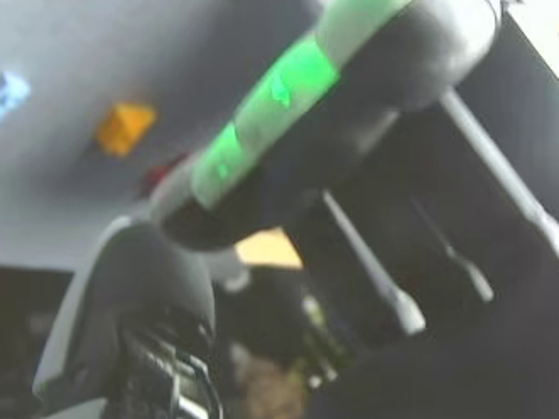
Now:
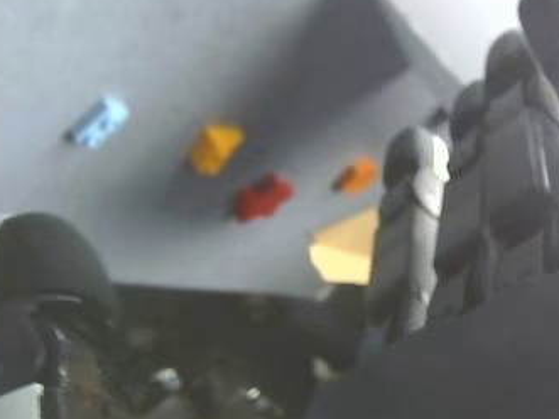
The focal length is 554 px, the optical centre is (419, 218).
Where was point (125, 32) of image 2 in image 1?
[27, 7]
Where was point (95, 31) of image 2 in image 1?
out of view
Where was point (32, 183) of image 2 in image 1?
out of view
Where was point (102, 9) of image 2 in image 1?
out of view
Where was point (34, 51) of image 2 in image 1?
out of view
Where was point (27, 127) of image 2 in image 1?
out of view
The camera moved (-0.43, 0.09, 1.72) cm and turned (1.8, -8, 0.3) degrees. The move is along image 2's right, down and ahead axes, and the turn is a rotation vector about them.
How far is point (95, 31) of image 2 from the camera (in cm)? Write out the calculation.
Match in image 1: out of view, so can't triangulate
Depth by eye: about 30.2 cm
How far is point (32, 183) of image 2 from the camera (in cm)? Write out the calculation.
Match in image 1: out of view, so can't triangulate
Depth by eye: about 36.7 cm
